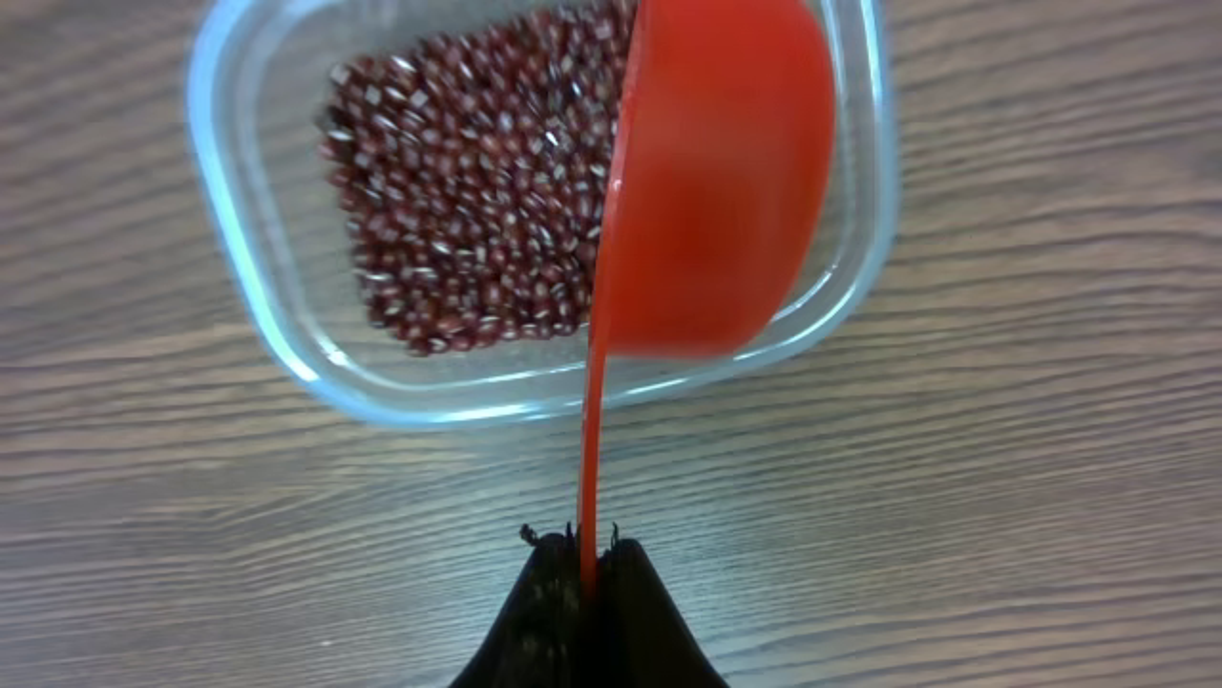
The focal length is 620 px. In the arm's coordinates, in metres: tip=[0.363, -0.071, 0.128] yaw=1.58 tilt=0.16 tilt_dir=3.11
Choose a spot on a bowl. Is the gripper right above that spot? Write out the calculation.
Bowl: at (485, 388)
Going straight down, the gripper lands at: (605, 338)
Error right in the picture ≈ -0.031 m
Error up in the picture ≈ 0.004 m
Picture right, in the arm's axes = (cos(yaw), sin(yaw)) = (cos(1.58), sin(1.58)) = (-0.009, 1.000)
Picture up, in the arm's axes = (-sin(yaw), cos(yaw)) = (-1.000, -0.009)
Move = error right · picture right + error up · picture up = -0.031 · (-0.009, 1.000) + 0.004 · (-1.000, -0.009) = (-0.004, -0.031) m
New position = tip + move = (0.363, -0.071) + (-0.004, -0.031) = (0.359, -0.102) m
Distance to move = √((-0.004)² + (-0.031)²) = 0.031 m
Lined up (within 0.02 m)? 0.031 ≥ 0.02, so no
